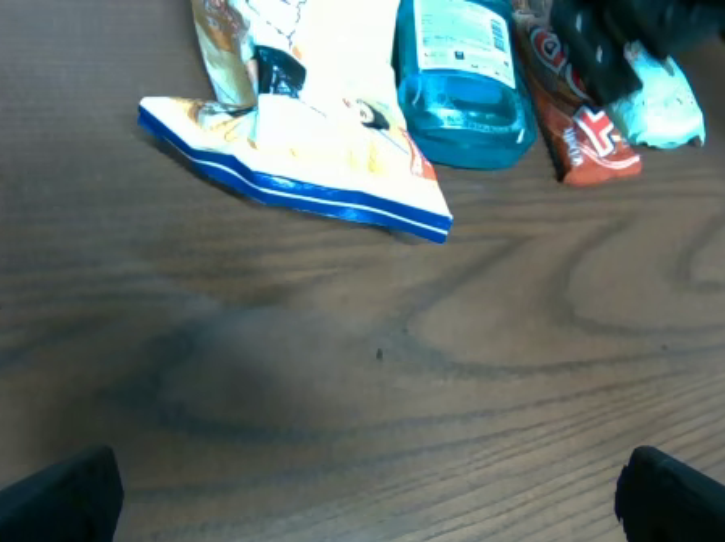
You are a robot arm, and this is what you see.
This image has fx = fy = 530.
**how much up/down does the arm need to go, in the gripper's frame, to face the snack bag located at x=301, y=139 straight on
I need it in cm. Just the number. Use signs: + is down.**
-3.6

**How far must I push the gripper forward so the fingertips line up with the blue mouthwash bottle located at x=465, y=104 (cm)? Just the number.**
21.8

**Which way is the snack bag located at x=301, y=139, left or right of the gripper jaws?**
left

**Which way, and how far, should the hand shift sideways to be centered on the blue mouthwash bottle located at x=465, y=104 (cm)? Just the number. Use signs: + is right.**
+5.2

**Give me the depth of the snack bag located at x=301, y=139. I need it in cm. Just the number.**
19.9

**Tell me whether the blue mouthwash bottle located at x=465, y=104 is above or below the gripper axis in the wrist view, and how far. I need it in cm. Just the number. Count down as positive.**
-4.0

